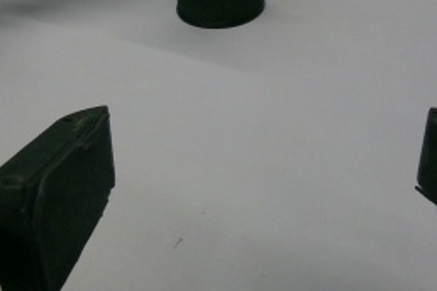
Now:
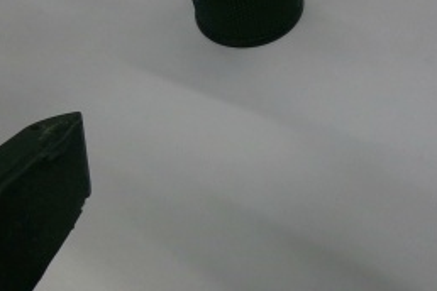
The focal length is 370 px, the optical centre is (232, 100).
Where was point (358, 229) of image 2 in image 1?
[305, 133]
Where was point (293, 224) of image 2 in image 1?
[253, 131]
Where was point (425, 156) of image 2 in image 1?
[358, 90]
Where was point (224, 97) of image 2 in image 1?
[198, 57]
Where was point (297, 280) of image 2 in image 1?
[255, 165]
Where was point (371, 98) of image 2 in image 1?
[316, 58]
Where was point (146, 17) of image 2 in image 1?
[135, 11]
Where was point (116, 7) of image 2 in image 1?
[109, 4]
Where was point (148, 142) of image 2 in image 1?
[131, 85]
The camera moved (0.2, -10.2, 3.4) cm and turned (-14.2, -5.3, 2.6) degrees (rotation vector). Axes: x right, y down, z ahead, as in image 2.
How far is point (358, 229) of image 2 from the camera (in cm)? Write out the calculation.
Same point in image 1: (305, 133)
Lens distortion: small
Without the rotation = (305, 133) rotated by (14.2, 5.3, -2.6) degrees = (342, 36)
Disparity in y = 36 - 229 = -193 px
Pixels from centre = 36 - 100 = -64 px
Depth = (focal length * move down - pixels from centre * move ahead) / disparity = (370 * (-10.2) - (-64) * 3.4) / (-193) = (-3774 - (-217.6)) / (-193) = -3556.4 / (-193) = 18.4 cm
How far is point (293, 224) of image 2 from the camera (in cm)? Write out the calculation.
Same point in image 1: (253, 131)
Lens distortion: small
Without the rotation = (253, 131) rotated by (14.2, 5.3, -2.6) degrees = (287, 37)
Disparity in y = 37 - 224 = -187 px
Pixels from centre = 37 - 100 = -63 px
Depth = (focal length * move down - pixels from centre * move ahead) / disparity = (370 * (-10.2) - (-63) * 3.4) / (-187) = (-3774 - (-214.2)) / (-187) = -3559.8 / (-187) = 19.0 cm
